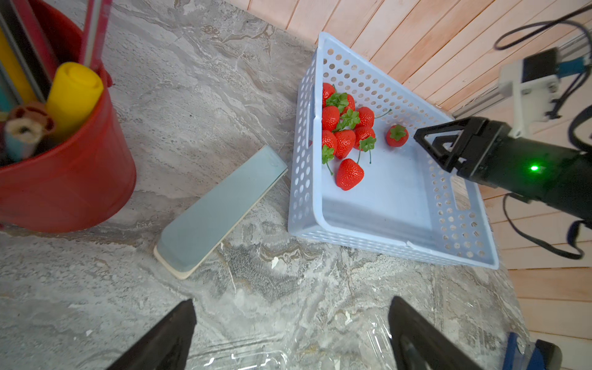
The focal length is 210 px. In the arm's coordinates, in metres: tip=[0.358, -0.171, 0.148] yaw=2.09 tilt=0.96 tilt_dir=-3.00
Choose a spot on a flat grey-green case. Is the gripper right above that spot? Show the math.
Flat grey-green case: pixel (221, 211)
Spot straight below the gripper: (227, 294)
Offset right in the image ≈ -0.025 m
Offset up in the image ≈ 0.059 m
Image right, in the arm's axes = (cos(yaw), sin(yaw)) = (cos(2.09), sin(2.09)) = (-0.496, 0.868)
Image up, in the arm's axes = (-sin(yaw), cos(yaw)) = (-0.868, -0.496)
Move = offset right · image right + offset up · image up = -0.025 · (-0.496, 0.868) + 0.059 · (-0.868, -0.496) = (-0.039, -0.051) m
Target = tip + move = (0.358, -0.171) + (-0.039, -0.051) = (0.319, -0.222) m
Length of the move = √((-0.039)² + (-0.051)²) = 0.064 m
Lined up (within 0.02 m)? 0.064 ≥ 0.02, so no
